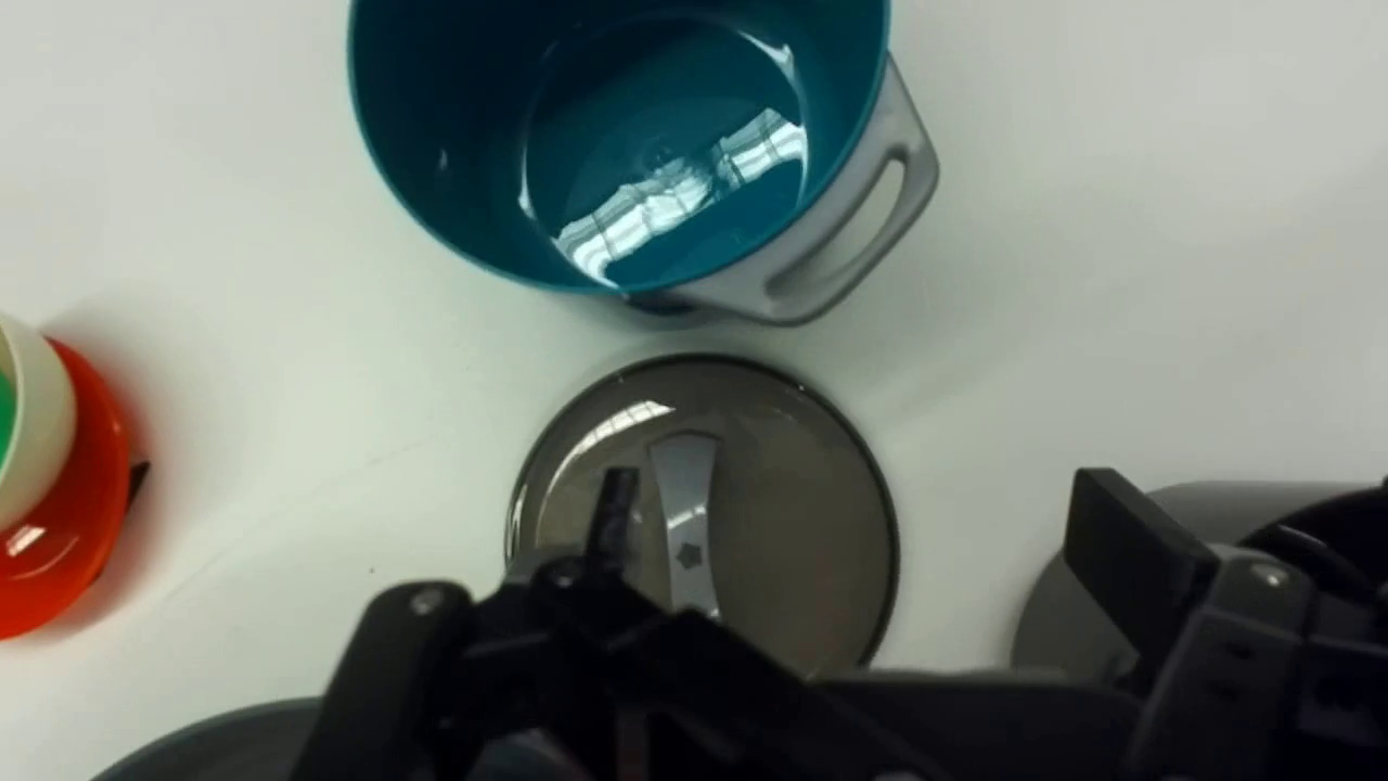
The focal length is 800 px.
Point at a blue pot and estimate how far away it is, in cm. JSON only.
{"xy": [650, 141], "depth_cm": 24.1}
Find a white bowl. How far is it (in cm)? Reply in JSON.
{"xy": [43, 411], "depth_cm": 22.0}
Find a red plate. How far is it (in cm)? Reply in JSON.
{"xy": [81, 554], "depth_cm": 23.7}
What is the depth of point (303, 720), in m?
0.201
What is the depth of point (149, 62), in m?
0.267
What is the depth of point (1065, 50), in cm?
23.3
